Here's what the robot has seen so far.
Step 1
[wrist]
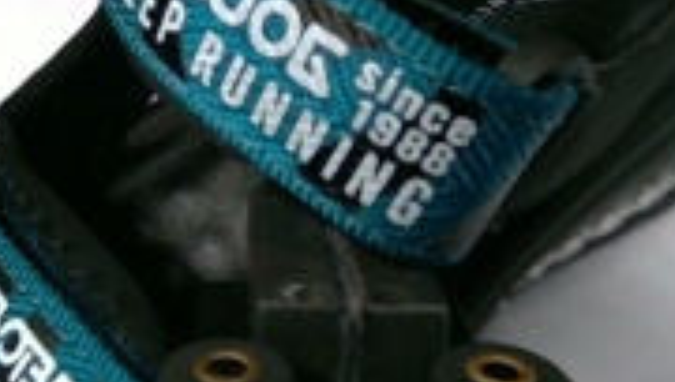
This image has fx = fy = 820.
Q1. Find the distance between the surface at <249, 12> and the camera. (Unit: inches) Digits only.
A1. 3.1

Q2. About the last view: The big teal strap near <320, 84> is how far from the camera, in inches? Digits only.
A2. 3.1

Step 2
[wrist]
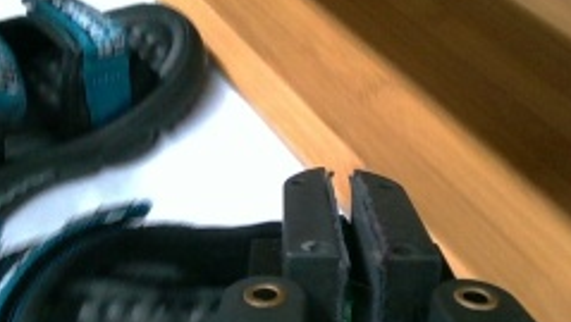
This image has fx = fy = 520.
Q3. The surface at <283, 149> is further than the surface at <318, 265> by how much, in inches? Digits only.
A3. 6.7

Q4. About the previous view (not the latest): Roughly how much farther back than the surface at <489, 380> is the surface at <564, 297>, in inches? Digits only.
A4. 3.0

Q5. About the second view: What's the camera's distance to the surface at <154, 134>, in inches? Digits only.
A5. 9.6

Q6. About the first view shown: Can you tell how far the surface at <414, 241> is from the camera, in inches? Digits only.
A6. 3.2

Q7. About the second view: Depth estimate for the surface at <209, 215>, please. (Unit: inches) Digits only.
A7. 9.0

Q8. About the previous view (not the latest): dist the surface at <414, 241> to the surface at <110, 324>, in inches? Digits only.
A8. 1.3

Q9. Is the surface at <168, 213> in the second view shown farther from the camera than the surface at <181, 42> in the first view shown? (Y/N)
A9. Y

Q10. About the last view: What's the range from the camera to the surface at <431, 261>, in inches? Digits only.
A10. 3.0

